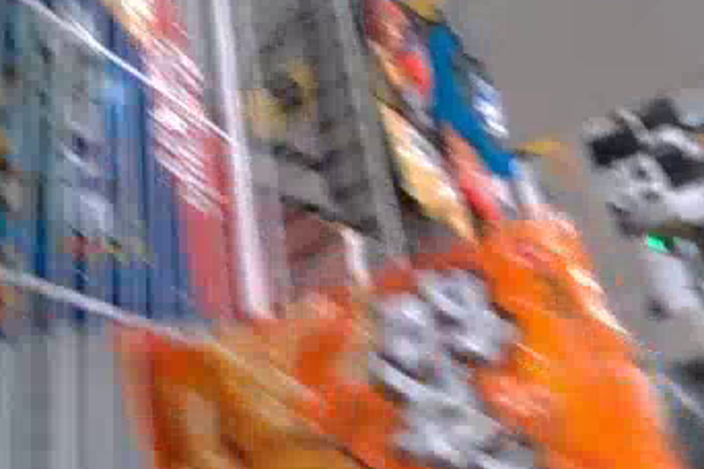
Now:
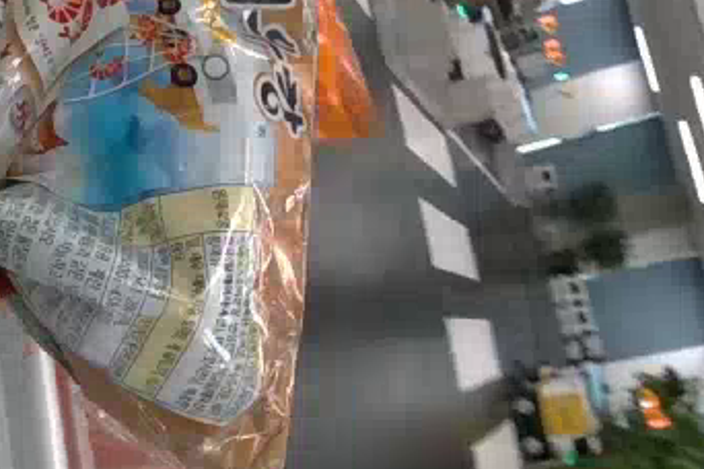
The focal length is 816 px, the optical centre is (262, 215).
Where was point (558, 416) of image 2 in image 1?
out of view
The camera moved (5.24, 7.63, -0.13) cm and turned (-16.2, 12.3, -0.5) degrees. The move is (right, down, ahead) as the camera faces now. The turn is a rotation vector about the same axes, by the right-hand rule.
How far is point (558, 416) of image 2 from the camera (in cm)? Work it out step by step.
In image 1: out of view, so can't triangulate
Estimated depth ≈ 650.3 cm
